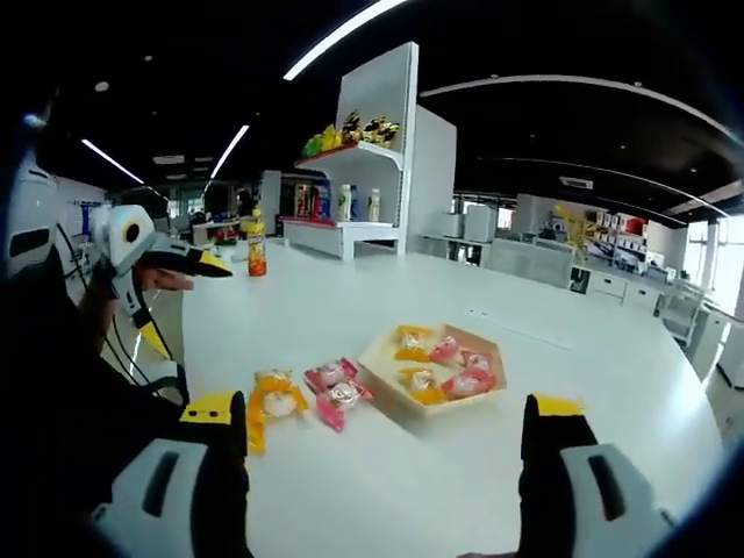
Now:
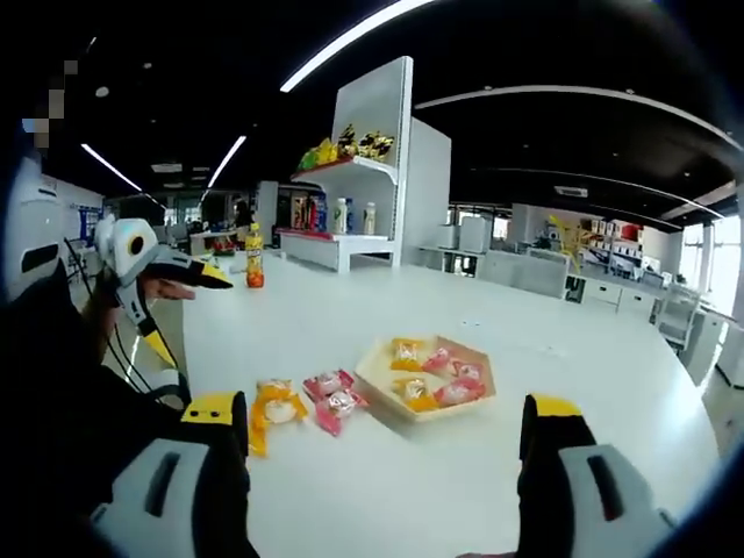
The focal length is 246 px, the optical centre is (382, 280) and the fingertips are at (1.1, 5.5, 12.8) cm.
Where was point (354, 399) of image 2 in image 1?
[358, 391]
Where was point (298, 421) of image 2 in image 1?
[298, 414]
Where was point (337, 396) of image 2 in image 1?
[340, 388]
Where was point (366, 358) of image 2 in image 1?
[371, 347]
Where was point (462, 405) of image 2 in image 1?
[472, 397]
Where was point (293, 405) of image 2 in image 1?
[294, 397]
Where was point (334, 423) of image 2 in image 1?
[336, 417]
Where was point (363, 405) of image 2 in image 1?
[367, 397]
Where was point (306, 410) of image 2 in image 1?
[306, 403]
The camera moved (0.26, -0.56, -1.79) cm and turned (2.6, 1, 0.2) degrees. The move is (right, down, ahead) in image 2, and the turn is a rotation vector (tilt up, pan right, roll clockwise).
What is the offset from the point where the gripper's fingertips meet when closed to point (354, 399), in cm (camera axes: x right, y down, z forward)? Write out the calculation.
Same point in image 1: (358, 391)
Lens distortion: small
Corrected for the turn = (358, 391) rotated by (-2.6, -1, -0.2) degrees = (353, 405)
Disparity in y = 405 − 399 = 6 px, too small to triangulate
Depth ≈ 27.4 cm
Right of the camera ≈ -3.4 cm
Down from the camera ≈ 14.6 cm
Offset = (right, down, depth) − fingertips = (-3.4, 14.6, 27.4) − (1.1, 5.5, 12.8) = (-4.5, 9.1, 14.6) cm
Between the fingers? no
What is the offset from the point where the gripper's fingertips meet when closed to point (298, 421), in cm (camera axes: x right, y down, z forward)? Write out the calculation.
Same point in image 1: (298, 414)
Lens distortion: too large to triangulate
Depth ≈ 24.6 cm
Right of the camera ≈ -10.1 cm
Down from the camera ≈ 16.9 cm
Offset = (right, down, depth) − fingertips = (-10.1, 16.9, 24.6) − (1.1, 5.5, 12.8) = (-11.2, 11.4, 11.8) cm
Between the fingers? no
